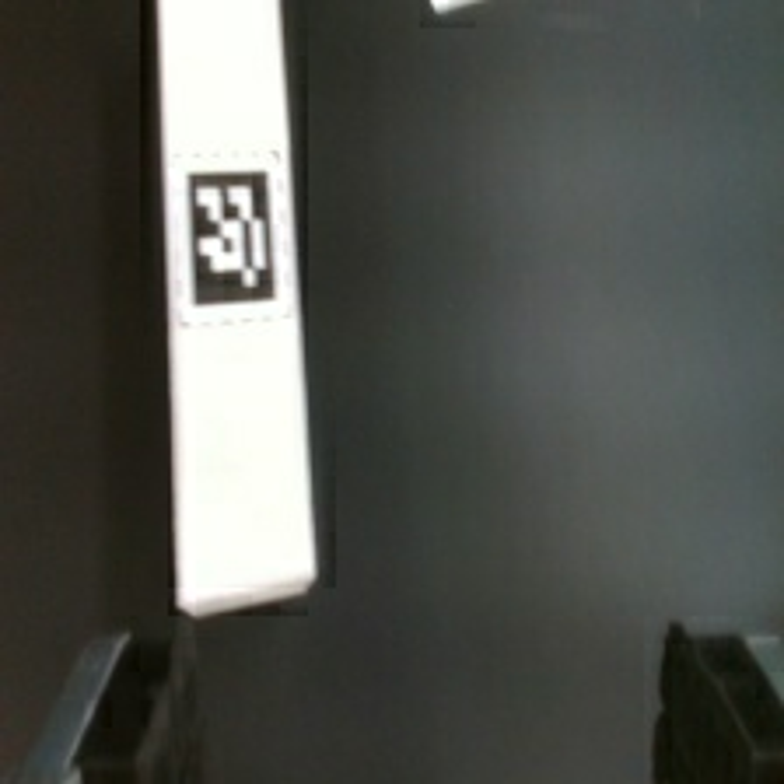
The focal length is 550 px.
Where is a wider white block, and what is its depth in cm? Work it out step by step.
Pixel: (239, 460)
Opposite edges: (170, 308), (296, 304)
Apparent size = √((296 - 170)² + (308 - 304)²) = 126 px
Physical size ≈ 3.0 cm
Depth = focal length · physical size / apparent size = 550 · 3.0 / 126 = 13.1 cm
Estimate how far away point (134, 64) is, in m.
0.17
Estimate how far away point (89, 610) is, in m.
0.15
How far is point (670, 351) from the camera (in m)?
0.20
